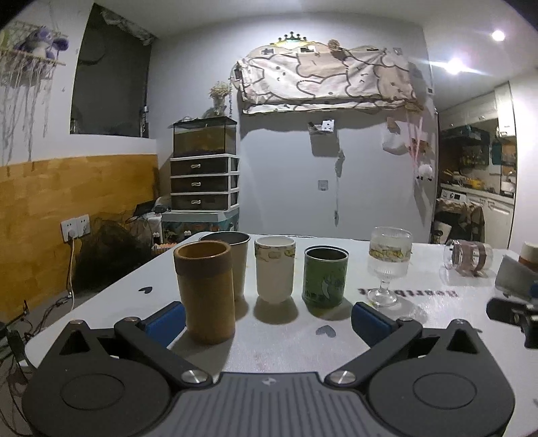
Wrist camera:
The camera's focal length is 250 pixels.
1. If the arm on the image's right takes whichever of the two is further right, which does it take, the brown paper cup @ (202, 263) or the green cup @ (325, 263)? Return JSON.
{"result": "the green cup"}
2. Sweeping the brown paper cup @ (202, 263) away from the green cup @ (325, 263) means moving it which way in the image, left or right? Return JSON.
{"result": "left"}
